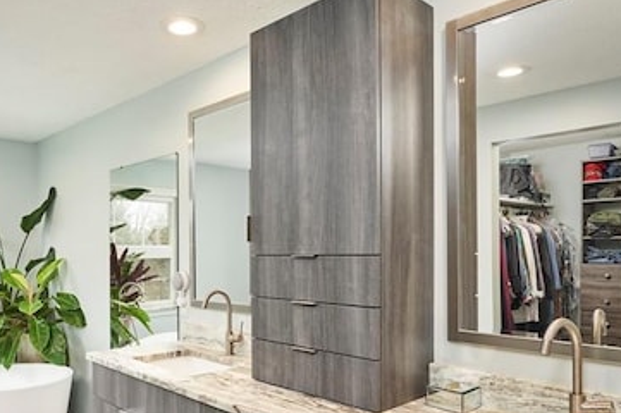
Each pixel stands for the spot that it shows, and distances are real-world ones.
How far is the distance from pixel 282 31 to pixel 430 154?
695 mm

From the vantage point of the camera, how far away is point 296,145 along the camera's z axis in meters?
1.95

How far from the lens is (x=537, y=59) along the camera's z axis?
183cm

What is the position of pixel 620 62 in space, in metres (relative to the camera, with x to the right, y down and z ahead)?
(0.85, -0.39, 1.68)

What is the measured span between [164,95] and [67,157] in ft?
4.78

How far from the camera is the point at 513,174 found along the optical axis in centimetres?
184

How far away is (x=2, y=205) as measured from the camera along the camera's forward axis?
435 centimetres

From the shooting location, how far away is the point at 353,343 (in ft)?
5.71

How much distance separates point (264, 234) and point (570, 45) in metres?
1.14

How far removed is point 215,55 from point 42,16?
2.90ft

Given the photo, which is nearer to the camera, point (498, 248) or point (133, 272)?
point (498, 248)

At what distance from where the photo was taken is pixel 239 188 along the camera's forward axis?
103 inches

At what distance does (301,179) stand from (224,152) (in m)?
0.94

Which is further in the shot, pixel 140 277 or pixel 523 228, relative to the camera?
pixel 140 277

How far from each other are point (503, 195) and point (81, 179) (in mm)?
3195

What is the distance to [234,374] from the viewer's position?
7.08 ft

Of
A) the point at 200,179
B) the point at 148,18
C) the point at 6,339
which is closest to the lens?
the point at 148,18

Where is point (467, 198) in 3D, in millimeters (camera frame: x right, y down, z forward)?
(512, -19, 1911)

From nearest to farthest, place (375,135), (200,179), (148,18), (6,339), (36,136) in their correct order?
(375,135) → (148,18) → (200,179) → (6,339) → (36,136)

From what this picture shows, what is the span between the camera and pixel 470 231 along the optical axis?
1900 millimetres

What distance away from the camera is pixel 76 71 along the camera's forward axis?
2.92m

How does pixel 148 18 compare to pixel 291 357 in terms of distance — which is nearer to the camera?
pixel 291 357

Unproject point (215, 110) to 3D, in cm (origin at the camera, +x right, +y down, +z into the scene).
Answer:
(-51, -50, 283)
